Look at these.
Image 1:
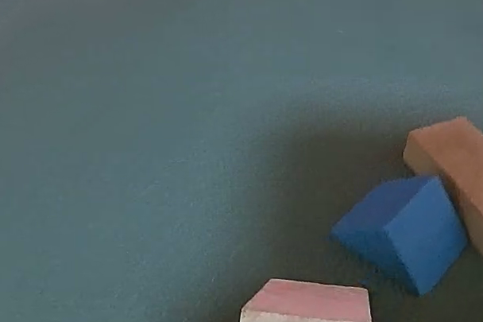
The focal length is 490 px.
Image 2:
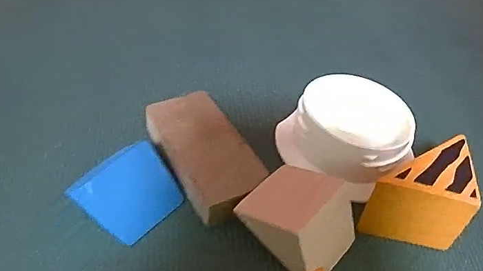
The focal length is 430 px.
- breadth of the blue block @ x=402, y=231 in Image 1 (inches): 1.4
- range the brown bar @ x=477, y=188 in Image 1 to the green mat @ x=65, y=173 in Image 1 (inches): 6.1
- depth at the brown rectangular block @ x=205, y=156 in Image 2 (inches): 6.2
